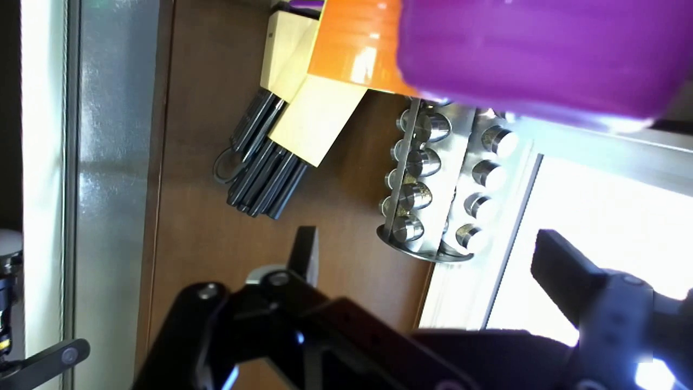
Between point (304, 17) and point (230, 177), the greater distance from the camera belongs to point (230, 177).
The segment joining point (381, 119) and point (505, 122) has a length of 9.1 inches.
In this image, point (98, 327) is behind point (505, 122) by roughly 6.0 inches.
